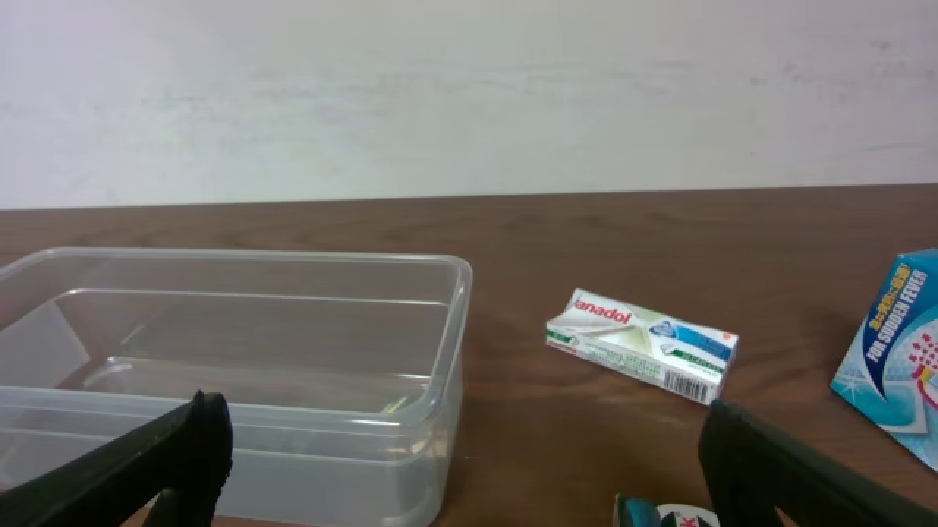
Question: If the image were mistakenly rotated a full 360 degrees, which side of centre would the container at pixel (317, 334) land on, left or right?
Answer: left

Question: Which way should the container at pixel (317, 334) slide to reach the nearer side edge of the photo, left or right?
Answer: left

